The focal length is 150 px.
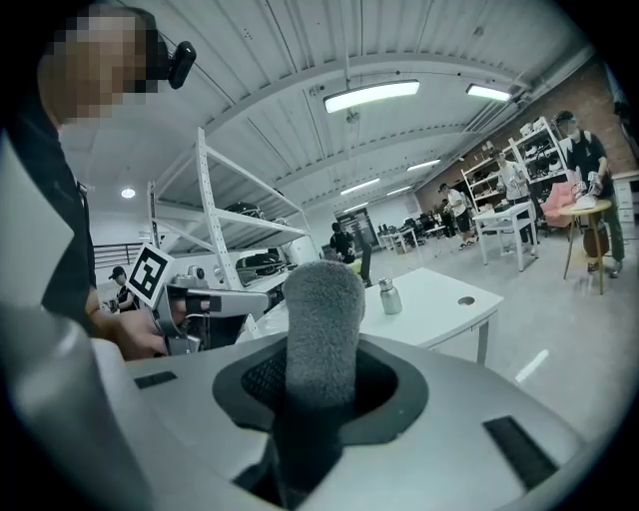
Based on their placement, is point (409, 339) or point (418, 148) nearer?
point (409, 339)

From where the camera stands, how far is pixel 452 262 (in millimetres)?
2411

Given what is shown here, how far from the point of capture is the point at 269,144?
1934mm

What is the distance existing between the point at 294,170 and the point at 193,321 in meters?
3.387

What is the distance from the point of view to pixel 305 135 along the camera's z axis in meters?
1.999

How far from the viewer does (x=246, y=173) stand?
3.275 ft

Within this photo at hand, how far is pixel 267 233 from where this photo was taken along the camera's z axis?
1411 millimetres

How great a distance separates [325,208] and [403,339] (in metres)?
5.508

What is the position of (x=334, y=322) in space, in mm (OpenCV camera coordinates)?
(6, 32, 68)

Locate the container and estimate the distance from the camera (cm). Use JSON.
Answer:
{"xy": [390, 296], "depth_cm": 52.9}

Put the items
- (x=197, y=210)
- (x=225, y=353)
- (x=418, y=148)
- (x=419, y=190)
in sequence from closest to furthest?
(x=225, y=353) → (x=197, y=210) → (x=418, y=148) → (x=419, y=190)

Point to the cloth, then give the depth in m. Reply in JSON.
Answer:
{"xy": [322, 335], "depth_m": 0.065}

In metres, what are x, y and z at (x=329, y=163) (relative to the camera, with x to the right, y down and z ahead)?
(0.164, -1.924, 2.833)

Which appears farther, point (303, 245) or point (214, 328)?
point (303, 245)

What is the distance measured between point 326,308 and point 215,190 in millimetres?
1416

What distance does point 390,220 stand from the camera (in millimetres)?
5157

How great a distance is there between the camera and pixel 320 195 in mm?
4874

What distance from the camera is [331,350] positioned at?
62 mm

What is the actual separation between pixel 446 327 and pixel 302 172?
132.70 inches
